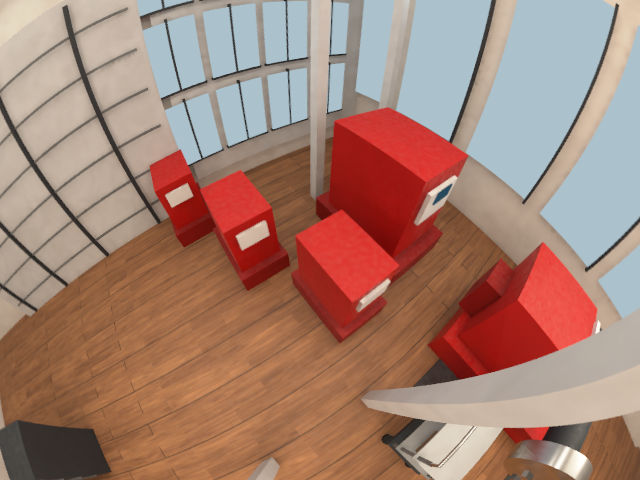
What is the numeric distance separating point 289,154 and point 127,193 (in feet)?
8.530

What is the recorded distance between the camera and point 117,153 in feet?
6.323

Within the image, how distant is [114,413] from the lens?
1.459 m

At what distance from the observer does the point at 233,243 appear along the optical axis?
1937 mm

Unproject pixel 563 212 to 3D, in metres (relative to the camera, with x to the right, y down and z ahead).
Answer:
(2.791, -0.315, 1.763)

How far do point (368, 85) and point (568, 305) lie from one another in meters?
3.897

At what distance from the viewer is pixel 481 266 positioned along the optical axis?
2.682m

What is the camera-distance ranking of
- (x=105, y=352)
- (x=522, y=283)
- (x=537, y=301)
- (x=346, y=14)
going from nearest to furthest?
(x=537, y=301) → (x=522, y=283) → (x=105, y=352) → (x=346, y=14)

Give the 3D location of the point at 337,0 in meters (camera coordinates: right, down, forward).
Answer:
(0.238, -3.252, 2.140)

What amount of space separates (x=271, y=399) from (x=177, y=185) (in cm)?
231.6

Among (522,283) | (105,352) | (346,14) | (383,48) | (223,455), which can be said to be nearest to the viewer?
(522,283)

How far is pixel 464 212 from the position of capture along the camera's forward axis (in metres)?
3.185

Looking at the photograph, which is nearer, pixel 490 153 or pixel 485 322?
pixel 485 322

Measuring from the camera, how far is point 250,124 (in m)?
2.940

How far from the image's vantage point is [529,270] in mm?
1325

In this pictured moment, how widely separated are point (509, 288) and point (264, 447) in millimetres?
2476

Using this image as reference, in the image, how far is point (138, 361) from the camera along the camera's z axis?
187.6 cm

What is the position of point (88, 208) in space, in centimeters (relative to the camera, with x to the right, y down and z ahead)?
(-287.9, -39.2, 202.0)

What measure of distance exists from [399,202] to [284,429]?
7.189 ft

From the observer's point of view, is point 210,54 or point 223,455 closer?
point 223,455

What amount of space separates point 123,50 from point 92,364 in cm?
347.5

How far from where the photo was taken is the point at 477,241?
114.90 inches

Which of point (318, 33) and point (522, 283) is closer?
point (522, 283)
